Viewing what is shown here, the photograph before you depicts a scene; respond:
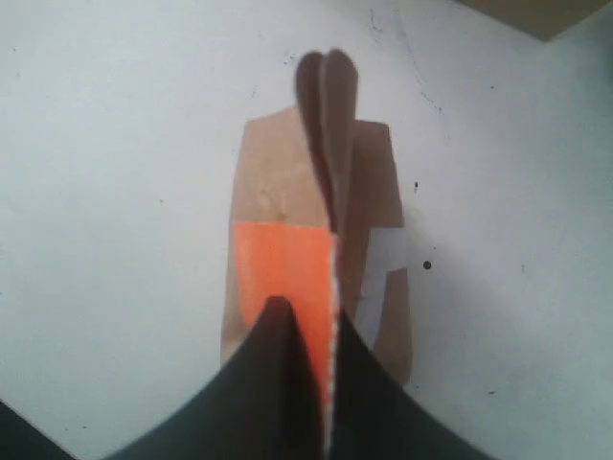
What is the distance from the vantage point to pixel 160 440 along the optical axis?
6.1cm

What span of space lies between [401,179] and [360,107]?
0.145 feet

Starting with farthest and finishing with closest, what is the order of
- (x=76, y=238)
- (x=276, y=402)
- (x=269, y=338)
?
(x=76, y=238)
(x=269, y=338)
(x=276, y=402)

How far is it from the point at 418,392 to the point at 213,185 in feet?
0.499

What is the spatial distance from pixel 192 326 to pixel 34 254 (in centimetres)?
8.7

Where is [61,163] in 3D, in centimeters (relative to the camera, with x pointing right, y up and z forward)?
(-12.5, 2.3, 24.3)

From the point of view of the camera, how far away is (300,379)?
9.6 cm

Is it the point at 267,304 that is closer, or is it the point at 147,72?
the point at 267,304

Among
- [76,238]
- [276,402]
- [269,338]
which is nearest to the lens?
[276,402]

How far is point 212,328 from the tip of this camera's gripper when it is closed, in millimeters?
136

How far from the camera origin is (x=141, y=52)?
247 mm

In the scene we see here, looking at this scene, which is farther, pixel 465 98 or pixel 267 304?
pixel 465 98

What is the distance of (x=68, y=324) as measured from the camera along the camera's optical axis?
24.0 cm

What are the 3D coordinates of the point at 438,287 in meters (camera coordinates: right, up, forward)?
(0.070, -0.042, 0.251)

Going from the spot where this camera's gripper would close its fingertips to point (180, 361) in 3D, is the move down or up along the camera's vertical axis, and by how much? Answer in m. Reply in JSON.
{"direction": "down", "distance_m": 0.046}

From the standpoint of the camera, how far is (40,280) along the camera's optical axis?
240 millimetres

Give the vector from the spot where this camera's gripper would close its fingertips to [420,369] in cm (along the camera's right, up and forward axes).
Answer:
(6.1, -5.2, 12.9)

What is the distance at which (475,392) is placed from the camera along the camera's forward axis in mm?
250

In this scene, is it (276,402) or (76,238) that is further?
(76,238)

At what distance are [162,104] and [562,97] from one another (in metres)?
0.214

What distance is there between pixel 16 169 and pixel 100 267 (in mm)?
65

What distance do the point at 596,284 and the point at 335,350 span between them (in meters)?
0.222

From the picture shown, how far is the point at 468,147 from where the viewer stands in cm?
25.5

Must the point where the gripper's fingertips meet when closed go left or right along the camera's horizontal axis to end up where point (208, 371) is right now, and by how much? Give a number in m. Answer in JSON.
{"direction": "left", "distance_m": 0.049}

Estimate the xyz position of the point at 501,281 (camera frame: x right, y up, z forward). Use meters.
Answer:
(0.104, -0.038, 0.253)

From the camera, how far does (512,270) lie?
0.830 feet

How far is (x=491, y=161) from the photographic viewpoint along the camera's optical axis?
255 mm
